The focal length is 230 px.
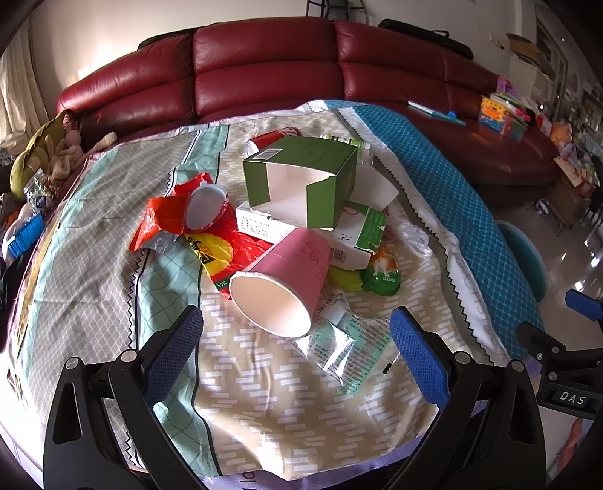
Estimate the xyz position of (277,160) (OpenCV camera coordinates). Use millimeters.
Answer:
(-16, -81, 212)

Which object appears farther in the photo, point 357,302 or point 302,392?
point 357,302

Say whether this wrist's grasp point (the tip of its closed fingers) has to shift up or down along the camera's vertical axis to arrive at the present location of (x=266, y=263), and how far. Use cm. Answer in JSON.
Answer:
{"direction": "up", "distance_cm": 2.1}

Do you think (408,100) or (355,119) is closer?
(355,119)

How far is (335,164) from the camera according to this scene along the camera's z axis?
0.20 metres

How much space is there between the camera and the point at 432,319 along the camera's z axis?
0.21m

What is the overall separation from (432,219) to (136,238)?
0.41m

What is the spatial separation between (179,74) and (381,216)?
3.781 ft

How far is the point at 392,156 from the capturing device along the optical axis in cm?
39.1

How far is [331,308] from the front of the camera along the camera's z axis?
190 mm

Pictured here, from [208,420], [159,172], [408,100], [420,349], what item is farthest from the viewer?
[408,100]

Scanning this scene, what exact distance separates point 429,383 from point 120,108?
1.37 meters

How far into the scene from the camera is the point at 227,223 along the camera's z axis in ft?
0.96

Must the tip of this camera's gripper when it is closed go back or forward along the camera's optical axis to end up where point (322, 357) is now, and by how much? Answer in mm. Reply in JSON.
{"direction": "forward", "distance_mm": 43}

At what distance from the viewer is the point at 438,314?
0.21 m

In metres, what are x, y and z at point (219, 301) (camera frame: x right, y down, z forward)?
(-0.077, 0.058, 0.226)

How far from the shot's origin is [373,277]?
224 millimetres

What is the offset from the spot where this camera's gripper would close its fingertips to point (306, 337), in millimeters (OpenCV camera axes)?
(11, 43, 56)

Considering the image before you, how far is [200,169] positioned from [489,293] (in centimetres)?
50.4

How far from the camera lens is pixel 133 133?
788 mm

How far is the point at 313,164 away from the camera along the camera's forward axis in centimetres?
20.4

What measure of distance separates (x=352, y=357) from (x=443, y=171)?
1.324 ft

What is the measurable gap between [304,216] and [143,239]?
19.9cm

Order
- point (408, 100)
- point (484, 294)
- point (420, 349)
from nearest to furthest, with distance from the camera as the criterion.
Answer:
point (420, 349)
point (484, 294)
point (408, 100)

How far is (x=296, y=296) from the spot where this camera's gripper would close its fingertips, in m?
0.03

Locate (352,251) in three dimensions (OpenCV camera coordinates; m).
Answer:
(0.058, 0.007, 0.226)

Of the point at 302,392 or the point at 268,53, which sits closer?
the point at 302,392
